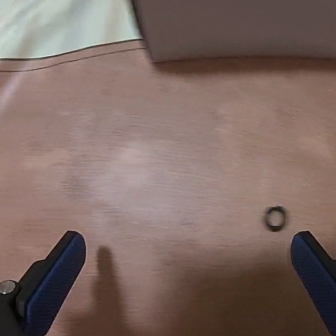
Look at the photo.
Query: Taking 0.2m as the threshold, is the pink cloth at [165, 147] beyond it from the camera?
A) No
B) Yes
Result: A) No
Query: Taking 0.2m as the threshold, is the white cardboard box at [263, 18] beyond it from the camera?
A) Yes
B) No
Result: B) No
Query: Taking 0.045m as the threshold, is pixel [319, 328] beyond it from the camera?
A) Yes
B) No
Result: A) Yes
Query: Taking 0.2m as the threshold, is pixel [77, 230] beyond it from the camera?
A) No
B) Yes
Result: A) No
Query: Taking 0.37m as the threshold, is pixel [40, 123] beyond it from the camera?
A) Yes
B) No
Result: B) No
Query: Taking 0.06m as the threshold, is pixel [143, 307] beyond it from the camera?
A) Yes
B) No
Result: A) Yes
